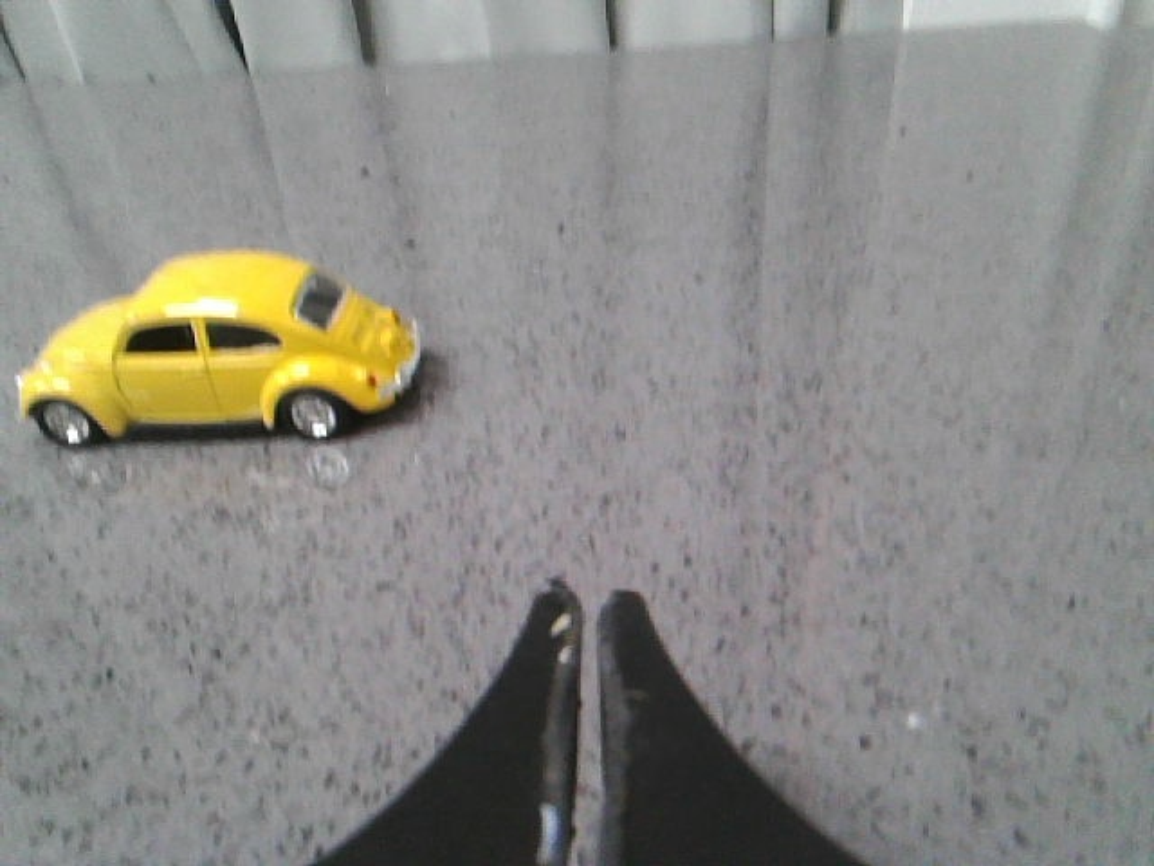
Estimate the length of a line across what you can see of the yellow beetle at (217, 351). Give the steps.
True size ≈ 4.9 cm
Edge pixels: (214, 251), (220, 422)
Size in pixels = √((220 - 214)² + (422 - 251)²) = 171 px
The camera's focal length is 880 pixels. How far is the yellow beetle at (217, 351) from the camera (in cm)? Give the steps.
Distance = focal length × true size / size in pixels = 880 × 4.9 / 171 = 25.2 cm
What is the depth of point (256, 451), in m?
0.242
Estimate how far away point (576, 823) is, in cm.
9.7
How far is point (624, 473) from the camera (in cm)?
22.5
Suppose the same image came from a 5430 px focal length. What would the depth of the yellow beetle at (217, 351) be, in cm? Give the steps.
Distance = focal length × true size / size in pixels = 5430 × 4.9 / 171 = 155.6 cm
